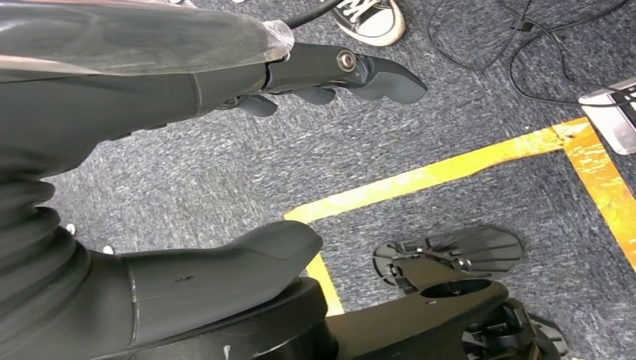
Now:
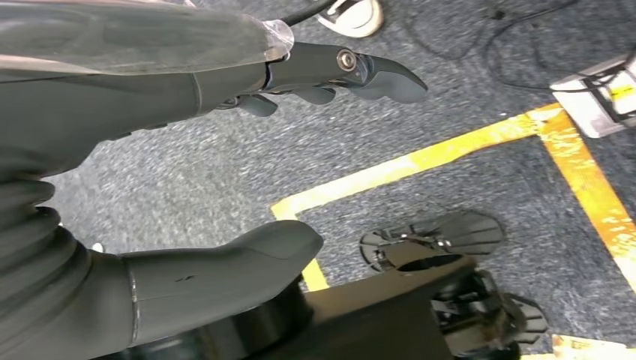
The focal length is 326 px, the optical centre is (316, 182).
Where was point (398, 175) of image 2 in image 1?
[415, 186]
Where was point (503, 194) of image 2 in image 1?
[524, 210]
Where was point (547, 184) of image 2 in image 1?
[570, 201]
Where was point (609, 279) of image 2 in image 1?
[634, 302]
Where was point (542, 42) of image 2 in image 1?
[570, 54]
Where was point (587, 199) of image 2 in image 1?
[613, 217]
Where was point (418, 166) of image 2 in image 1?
[436, 178]
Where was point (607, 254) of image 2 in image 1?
[633, 276]
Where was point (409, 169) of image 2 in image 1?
[427, 181]
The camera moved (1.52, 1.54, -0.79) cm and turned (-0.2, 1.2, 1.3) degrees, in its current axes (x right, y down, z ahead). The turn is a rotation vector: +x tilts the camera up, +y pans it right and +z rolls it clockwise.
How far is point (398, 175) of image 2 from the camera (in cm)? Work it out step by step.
Same point in image 1: (415, 186)
Lens distortion: small
Without the rotation = (415, 186) rotated by (0.2, -1.2, -1.3) degrees = (408, 183)
Shift in x = 408 - 398 = 10 px
Pixels from centre = 408 - 316 = 92 px
Depth = (focal length * move right - pixels from centre * move ahead) / shift = (326 * 1.52 - 92 * (-0.79)) / 10 = (495.52 - (-72.68)) / 10 = 568.2 / 10 = 56.8 cm
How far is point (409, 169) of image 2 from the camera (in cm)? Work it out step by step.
Same point in image 1: (427, 181)
Lens distortion: small
Without the rotation = (427, 181) rotated by (0.2, -1.2, -1.3) degrees = (419, 177)
Shift in x = 419 - 409 = 10 px
Pixels from centre = 419 - 316 = 103 px
Depth = (focal length * move right - pixels from centre * move ahead) / shift = (326 * 1.52 - 103 * (-0.79)) / 10 = (495.52 - (-81.37)) / 10 = 576.89 / 10 = 57.7 cm
